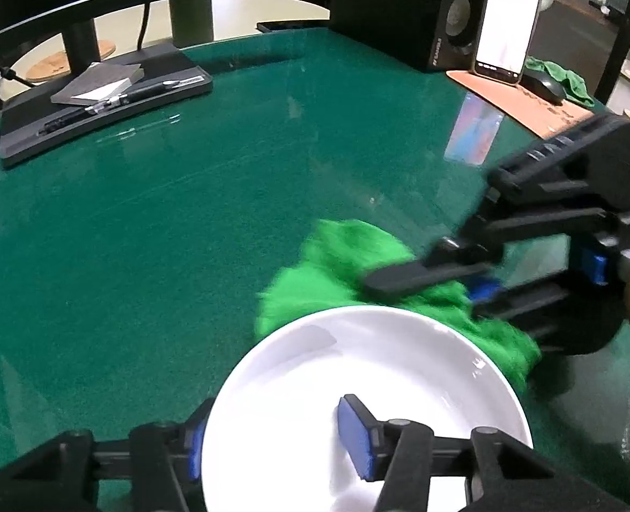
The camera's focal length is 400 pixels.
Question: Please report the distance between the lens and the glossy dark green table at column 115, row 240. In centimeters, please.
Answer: approximately 23.9cm

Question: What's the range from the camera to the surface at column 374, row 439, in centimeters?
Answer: approximately 9.8cm

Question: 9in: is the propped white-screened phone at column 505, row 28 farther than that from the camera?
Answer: yes

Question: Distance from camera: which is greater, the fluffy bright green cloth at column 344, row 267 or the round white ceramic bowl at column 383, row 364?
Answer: the fluffy bright green cloth

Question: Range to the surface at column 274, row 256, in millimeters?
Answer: approximately 241mm

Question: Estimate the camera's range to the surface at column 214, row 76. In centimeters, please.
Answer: approximately 41.8cm

